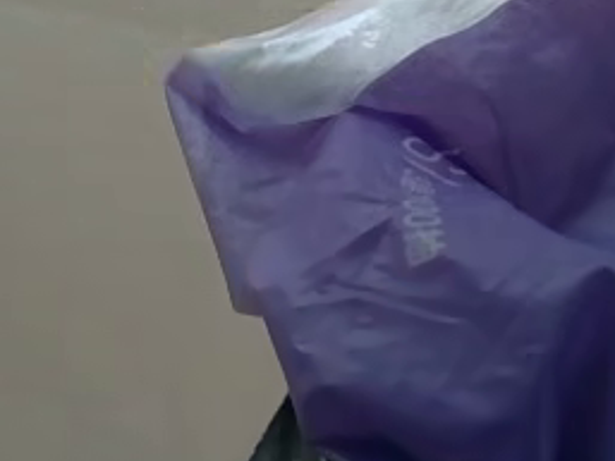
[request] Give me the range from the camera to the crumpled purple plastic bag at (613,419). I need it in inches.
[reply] 2.5 in
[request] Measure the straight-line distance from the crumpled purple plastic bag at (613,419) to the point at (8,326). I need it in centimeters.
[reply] 17.8 cm
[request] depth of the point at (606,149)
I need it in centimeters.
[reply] 8.3 cm
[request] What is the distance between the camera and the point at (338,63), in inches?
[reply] 3.7 in
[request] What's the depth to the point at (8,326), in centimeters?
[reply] 21.8 cm
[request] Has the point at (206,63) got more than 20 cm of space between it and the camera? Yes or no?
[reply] No
